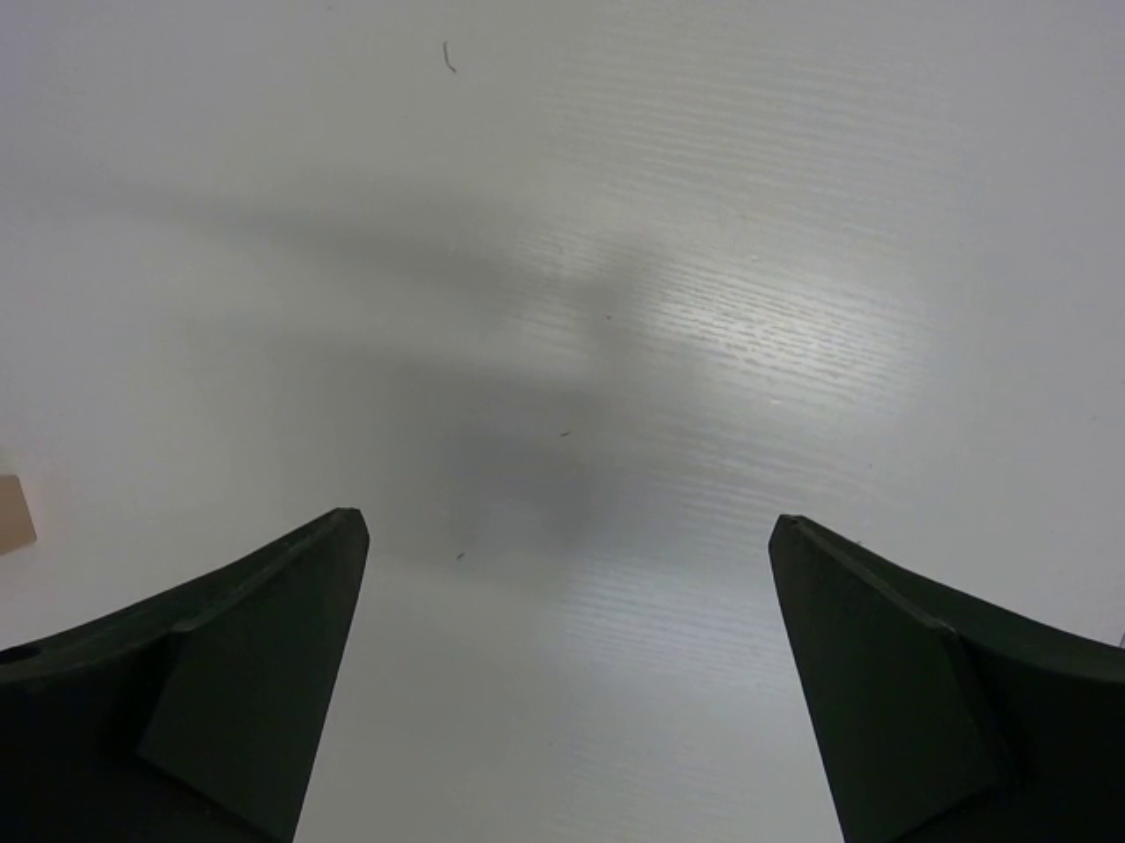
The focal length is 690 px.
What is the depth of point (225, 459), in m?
0.282
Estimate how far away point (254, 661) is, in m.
0.098
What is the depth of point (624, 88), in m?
0.249
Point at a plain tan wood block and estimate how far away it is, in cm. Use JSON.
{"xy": [18, 531], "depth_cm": 29.1}
